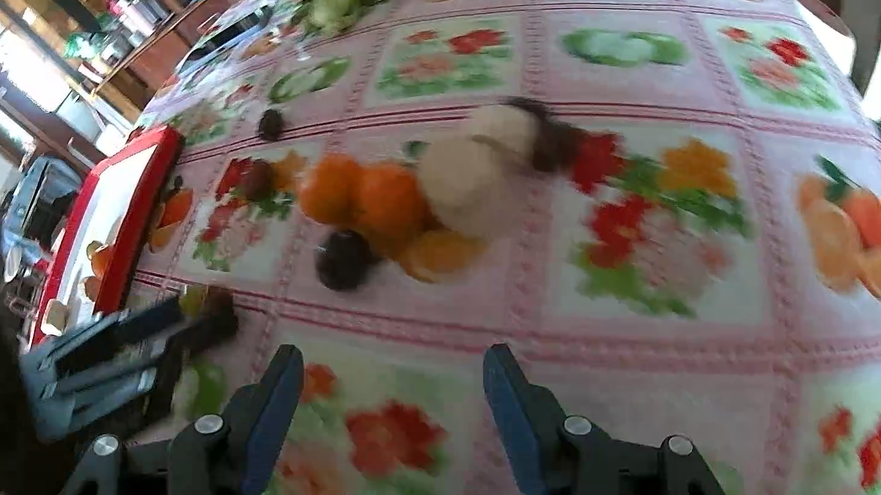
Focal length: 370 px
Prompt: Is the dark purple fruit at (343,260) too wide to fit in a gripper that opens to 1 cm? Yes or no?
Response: yes

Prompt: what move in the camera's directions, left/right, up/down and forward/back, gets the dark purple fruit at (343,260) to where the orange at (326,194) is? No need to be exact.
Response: 1 cm left, then 3 cm up, then 1 cm forward

